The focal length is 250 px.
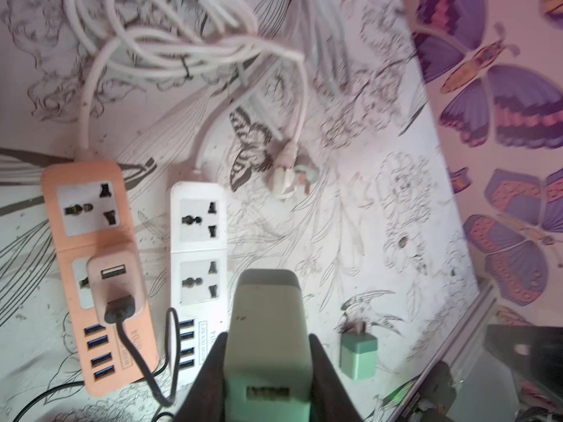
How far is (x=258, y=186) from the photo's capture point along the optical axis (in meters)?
0.28

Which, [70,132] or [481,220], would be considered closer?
[70,132]

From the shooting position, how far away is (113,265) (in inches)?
5.52

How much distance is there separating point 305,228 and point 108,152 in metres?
0.21

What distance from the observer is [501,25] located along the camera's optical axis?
0.37m

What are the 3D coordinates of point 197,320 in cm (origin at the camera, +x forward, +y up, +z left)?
(20.8, -8.7, 7.2)

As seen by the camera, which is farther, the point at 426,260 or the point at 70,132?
the point at 426,260

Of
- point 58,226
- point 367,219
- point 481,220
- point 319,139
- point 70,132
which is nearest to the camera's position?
point 58,226

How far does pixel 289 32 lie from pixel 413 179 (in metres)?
0.29

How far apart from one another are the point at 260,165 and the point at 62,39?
0.20 metres

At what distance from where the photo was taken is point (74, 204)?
167mm

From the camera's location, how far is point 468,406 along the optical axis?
479mm

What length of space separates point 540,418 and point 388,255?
521 mm

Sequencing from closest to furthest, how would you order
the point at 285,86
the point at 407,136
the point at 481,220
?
1. the point at 285,86
2. the point at 407,136
3. the point at 481,220

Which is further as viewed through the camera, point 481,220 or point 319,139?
point 481,220

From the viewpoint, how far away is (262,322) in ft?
0.26

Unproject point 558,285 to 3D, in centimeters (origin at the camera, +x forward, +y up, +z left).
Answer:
(45.1, -11.9, -47.3)

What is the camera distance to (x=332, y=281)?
1.070 feet

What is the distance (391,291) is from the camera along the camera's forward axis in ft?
1.26

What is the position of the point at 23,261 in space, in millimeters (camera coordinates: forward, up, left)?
(174, -35, 193)

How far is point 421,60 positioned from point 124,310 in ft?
1.88

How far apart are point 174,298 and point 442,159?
494 mm

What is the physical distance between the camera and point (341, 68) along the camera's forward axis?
0.34m
